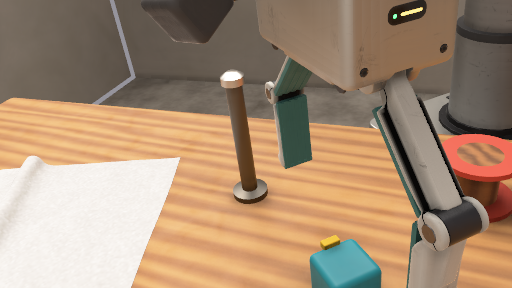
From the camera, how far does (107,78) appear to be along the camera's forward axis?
2.82 m

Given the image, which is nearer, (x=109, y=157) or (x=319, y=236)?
(x=319, y=236)

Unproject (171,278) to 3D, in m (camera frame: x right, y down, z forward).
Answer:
(-0.072, 0.114, 0.389)

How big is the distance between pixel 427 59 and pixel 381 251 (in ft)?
0.73

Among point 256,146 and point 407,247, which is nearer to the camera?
point 407,247

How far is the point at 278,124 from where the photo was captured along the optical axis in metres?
0.34

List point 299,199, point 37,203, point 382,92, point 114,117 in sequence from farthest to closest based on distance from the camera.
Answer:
point 114,117 → point 37,203 → point 299,199 → point 382,92

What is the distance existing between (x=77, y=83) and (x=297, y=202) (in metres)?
2.42

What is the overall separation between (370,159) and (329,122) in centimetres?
170.4

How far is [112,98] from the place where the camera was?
2749 mm

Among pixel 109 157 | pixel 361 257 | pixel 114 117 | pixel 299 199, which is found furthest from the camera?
pixel 114 117

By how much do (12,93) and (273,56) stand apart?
1334mm

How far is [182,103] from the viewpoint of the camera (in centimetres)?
256.9

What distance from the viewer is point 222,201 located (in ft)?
1.54

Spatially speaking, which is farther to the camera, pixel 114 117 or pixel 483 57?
pixel 483 57

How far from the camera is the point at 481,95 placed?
89.5cm

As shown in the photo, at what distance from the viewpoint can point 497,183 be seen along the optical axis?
400 mm

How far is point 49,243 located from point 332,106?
198.4cm

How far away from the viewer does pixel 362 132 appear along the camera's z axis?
551 millimetres

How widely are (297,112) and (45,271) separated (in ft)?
0.89

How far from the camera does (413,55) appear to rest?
20.1cm

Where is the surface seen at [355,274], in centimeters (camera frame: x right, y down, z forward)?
(6.9, 9.0, 31.8)

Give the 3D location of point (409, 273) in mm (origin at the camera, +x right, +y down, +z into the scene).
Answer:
(77, 65, 230)
